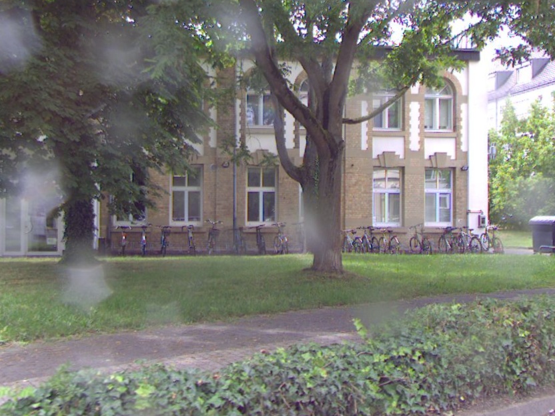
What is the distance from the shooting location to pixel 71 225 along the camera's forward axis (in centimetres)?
1650

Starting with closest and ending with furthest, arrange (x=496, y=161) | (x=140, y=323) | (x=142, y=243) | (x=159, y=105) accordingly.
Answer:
(x=140, y=323) → (x=159, y=105) → (x=142, y=243) → (x=496, y=161)

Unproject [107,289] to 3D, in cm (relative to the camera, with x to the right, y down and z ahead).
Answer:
(-268, 122, 1011)

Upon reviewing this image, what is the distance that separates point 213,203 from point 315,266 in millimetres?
12905

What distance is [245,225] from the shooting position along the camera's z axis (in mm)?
25051

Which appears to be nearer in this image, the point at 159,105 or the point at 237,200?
the point at 159,105

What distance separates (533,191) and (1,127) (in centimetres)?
3681

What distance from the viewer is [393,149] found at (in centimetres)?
2622

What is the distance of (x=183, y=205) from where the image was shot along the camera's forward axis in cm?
2486

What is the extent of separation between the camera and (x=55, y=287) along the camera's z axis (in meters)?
10.3

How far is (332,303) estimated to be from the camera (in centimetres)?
934

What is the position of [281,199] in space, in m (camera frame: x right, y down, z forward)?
(0.13, -0.30, 25.40)

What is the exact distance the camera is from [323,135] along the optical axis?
483 inches

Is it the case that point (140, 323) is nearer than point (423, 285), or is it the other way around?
point (140, 323)

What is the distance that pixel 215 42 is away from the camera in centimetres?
521

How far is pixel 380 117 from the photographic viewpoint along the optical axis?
2655cm

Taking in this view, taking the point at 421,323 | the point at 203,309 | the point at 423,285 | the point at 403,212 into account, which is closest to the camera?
the point at 421,323

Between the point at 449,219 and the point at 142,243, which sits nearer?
the point at 142,243

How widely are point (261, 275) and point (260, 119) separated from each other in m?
14.6

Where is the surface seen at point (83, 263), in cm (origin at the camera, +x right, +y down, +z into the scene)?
(-461, 127, 1519)

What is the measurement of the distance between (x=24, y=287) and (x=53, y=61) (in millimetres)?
4440

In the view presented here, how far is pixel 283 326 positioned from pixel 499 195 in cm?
3568

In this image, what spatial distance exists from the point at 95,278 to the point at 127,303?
332 centimetres
